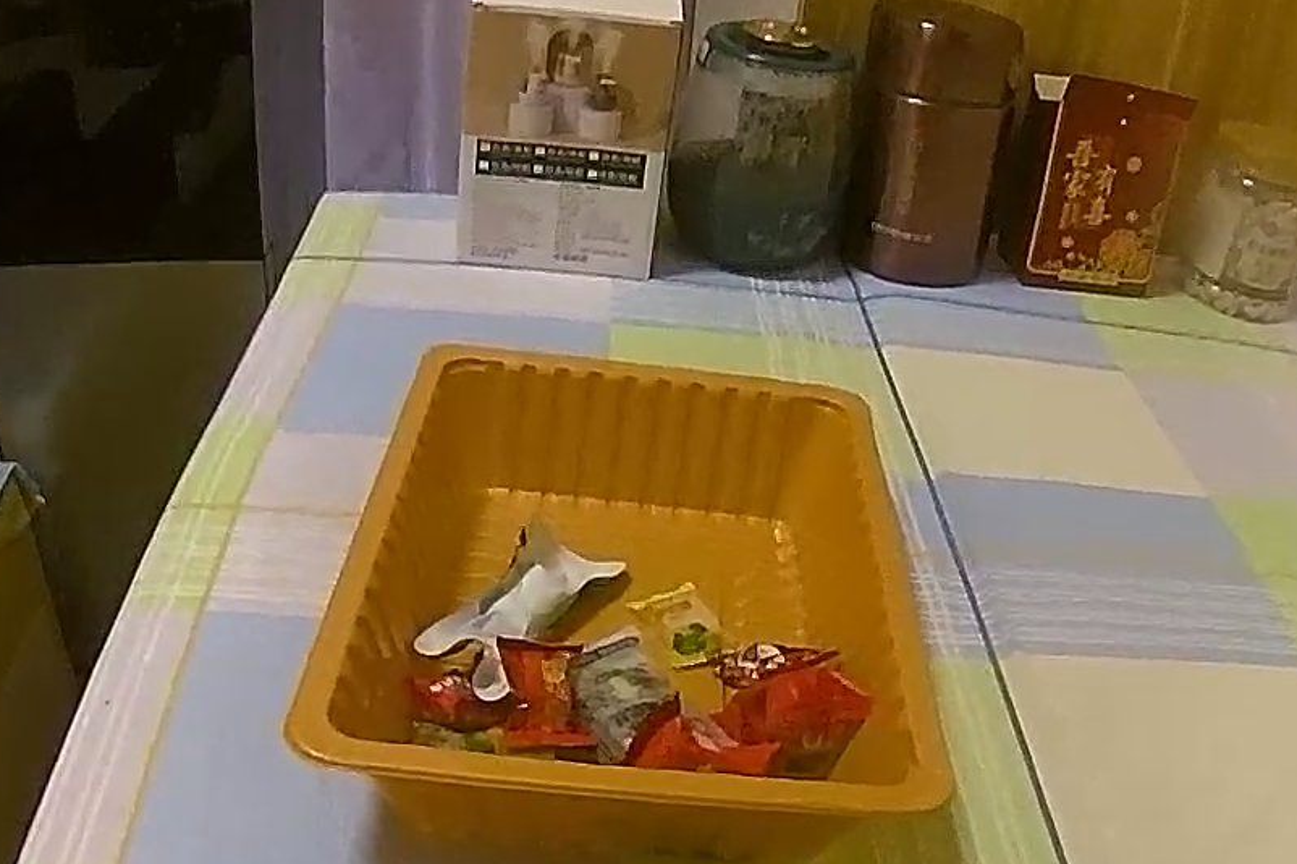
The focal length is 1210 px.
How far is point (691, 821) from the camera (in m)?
0.40
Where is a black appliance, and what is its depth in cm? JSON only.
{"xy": [122, 0], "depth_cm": 82.5}
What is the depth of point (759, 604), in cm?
55.1
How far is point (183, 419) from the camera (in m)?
1.08
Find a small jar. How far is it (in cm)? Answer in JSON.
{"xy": [1244, 233], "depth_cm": 82.0}
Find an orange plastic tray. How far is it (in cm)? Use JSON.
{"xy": [751, 489], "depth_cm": 59.3}
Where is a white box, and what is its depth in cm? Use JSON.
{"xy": [571, 59], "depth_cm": 70.1}
